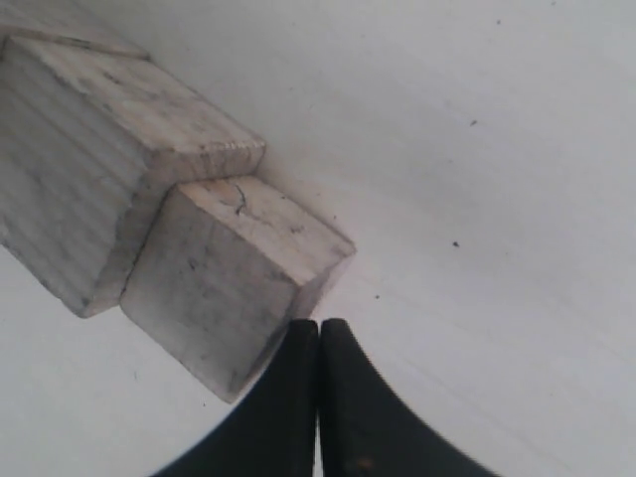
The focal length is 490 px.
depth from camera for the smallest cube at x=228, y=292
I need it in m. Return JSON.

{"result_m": 0.110}

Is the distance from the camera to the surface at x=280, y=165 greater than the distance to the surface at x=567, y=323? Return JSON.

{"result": true}

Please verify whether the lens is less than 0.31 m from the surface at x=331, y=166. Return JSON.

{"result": true}

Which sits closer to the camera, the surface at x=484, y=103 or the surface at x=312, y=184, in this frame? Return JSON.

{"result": "surface at x=484, y=103"}

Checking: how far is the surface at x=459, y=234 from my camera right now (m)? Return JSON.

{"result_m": 0.128}

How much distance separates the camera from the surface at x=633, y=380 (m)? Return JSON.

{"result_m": 0.118}

